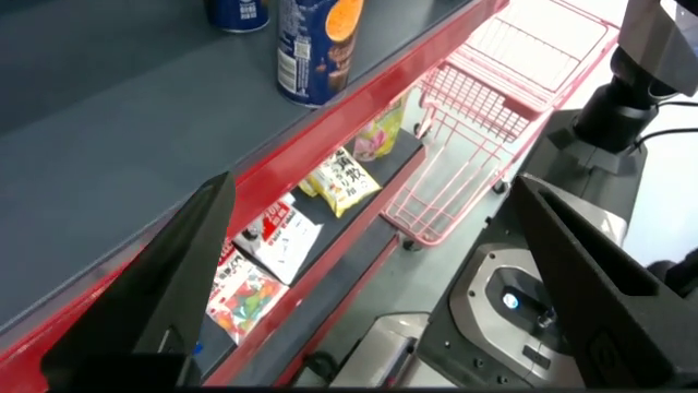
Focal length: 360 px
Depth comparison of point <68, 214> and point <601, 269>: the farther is point <68, 214>.
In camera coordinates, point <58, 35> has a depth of 13.1 inches.
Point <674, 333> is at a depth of 2.7 inches.
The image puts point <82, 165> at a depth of 10.1 inches.
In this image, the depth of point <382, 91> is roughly 14.9 inches.
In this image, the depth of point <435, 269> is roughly 53.1 inches.
